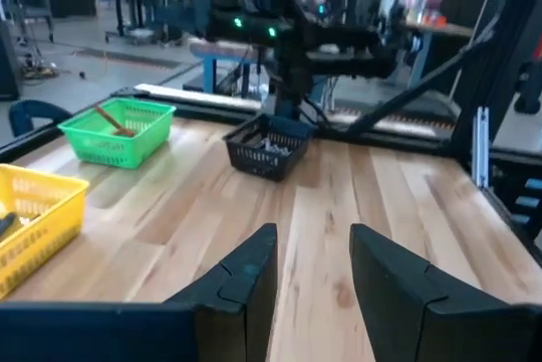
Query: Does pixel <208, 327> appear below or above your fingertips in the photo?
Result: below
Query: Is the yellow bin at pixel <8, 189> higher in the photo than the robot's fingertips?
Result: yes
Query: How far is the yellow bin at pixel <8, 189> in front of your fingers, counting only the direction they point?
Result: around 23.3 centimeters
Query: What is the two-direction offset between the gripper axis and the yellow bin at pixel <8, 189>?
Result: left by 31.9 centimeters; down by 7.1 centimeters
